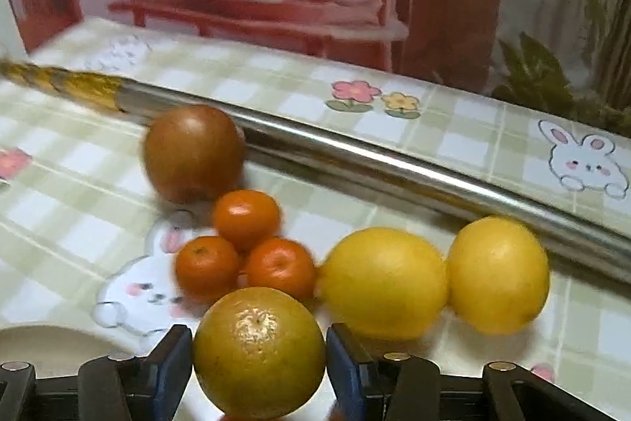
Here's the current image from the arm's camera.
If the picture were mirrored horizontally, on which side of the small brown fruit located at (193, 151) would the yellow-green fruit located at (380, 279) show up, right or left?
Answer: left
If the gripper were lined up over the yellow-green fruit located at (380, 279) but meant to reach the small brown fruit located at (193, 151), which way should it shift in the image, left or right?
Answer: left
